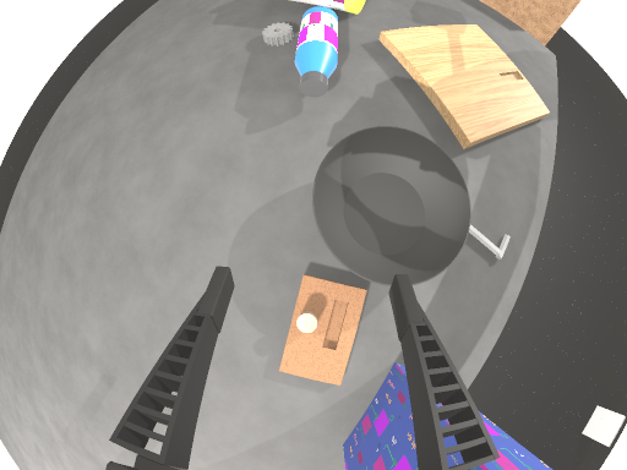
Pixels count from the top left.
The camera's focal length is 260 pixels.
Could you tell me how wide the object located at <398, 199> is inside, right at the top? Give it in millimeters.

137 mm

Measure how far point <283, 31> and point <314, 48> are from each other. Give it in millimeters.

102 mm

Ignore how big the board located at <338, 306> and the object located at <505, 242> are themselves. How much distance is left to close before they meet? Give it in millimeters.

116 mm

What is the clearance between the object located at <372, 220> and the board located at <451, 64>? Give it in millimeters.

65 mm

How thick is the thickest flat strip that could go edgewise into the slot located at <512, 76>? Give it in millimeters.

17 mm

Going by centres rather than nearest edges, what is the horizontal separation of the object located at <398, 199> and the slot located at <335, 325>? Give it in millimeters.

116 mm

